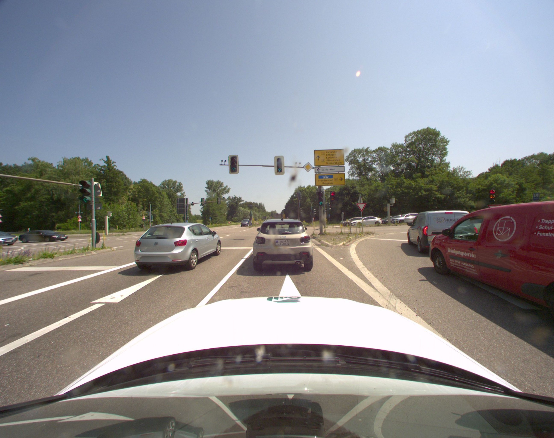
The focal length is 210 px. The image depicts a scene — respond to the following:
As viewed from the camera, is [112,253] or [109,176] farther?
[109,176]

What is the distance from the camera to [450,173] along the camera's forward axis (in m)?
48.7

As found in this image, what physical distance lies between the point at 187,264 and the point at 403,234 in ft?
54.8

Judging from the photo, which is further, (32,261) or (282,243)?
(32,261)

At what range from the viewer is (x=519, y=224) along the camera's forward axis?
3.44 metres

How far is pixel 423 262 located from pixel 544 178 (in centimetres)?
8051

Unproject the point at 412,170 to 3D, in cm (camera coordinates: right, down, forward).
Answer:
(3977, -1415, 6277)

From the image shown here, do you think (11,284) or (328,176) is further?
(328,176)

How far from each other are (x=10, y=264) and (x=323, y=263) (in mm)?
10345

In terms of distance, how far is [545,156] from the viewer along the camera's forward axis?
76224 millimetres

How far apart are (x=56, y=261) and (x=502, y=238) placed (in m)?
13.3

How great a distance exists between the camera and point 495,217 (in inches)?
155

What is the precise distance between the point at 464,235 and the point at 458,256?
704 mm

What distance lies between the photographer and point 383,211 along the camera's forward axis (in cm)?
5256

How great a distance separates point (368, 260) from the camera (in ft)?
24.6

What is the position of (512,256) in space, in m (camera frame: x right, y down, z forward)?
(3.84, 0.64, 3.43)

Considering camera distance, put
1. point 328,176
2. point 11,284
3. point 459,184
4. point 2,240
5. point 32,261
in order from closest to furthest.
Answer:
point 11,284, point 32,261, point 328,176, point 2,240, point 459,184

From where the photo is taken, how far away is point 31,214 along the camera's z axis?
57.7 meters

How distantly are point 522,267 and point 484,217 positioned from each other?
1.29 metres

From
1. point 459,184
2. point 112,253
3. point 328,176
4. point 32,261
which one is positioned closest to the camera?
point 32,261

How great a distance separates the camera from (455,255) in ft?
16.0

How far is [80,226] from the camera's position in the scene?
5144 cm

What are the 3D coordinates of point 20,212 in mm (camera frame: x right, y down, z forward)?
(-76554, -1388, 60873)
